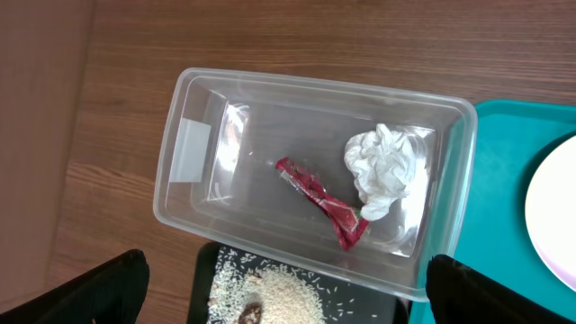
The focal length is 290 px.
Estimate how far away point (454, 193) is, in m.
0.26
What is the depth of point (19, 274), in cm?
50.5
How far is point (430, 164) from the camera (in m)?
0.35
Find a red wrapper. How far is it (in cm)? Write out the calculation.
Pixel: (343, 214)
Endpoints: (289, 158), (359, 238)
Size in pixels = sqrt((359 - 289)^2 + (238 - 158)^2) = 106 px
True size: about 13.0 cm
Depth = focal length * true size / size in pixels = 290 * 13.0 / 106 = 35.6 cm
